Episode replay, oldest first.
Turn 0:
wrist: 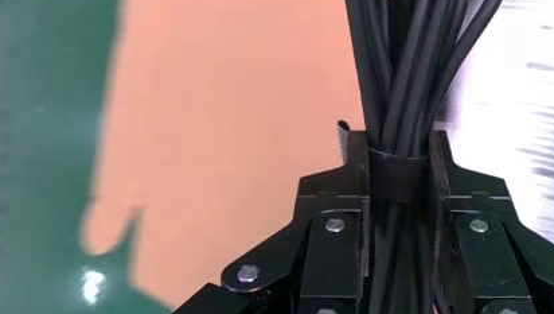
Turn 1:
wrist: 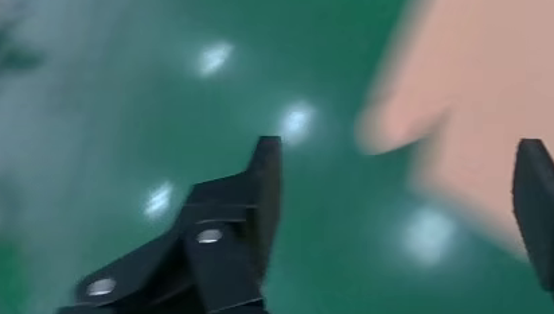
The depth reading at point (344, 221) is 508 mm.
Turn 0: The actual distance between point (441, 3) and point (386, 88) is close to 26 mm.
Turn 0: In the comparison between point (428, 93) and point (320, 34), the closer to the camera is point (428, 93).
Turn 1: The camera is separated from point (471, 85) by 405 mm.
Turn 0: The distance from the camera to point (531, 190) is 249 mm.
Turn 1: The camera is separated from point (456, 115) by 414 mm.
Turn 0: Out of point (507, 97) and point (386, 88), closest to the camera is point (386, 88).
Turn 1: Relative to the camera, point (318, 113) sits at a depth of 549 mm.
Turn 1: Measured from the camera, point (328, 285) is 517 mm away.
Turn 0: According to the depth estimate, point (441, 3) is 139 mm from the camera.
